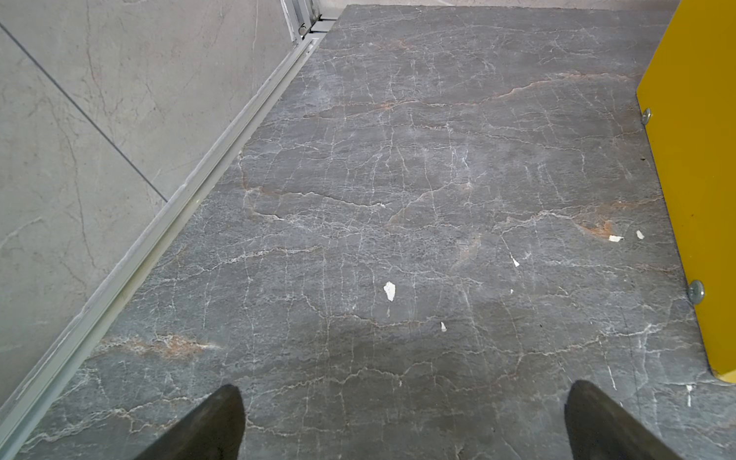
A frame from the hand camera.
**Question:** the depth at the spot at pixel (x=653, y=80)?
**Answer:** Approximately 208 millimeters.

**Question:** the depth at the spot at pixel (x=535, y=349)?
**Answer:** Approximately 151 millimeters.

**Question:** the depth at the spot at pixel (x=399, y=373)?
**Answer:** Approximately 159 millimeters.

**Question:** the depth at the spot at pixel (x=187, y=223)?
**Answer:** Approximately 239 millimeters.

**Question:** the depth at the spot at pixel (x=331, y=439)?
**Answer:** Approximately 150 millimeters.

